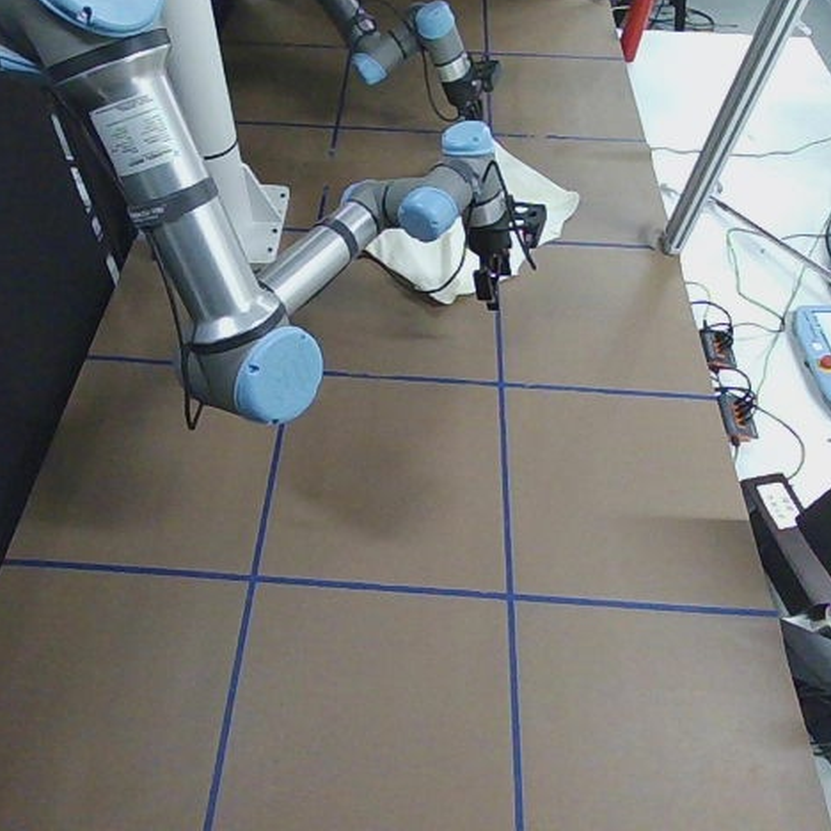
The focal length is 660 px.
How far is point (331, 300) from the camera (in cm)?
135.0
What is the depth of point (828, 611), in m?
1.052
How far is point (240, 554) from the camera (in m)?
1.042
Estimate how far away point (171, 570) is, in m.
1.028
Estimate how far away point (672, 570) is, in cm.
102.9
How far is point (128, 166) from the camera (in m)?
0.633
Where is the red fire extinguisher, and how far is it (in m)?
(641, 9), 1.968 m
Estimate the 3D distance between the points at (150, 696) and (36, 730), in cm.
15.5
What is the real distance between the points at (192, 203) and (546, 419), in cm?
76.3
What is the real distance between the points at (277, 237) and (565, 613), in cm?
96.3
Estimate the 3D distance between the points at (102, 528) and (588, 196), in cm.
126.6
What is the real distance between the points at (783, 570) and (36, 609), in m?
1.192
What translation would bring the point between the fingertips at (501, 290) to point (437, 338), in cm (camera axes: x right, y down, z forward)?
-10.9, 8.0, 9.5
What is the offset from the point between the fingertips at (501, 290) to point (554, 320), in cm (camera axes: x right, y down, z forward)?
13.1, 4.2, 12.1
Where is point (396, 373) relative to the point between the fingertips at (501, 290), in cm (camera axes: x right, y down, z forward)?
-19.2, 15.2, 4.3
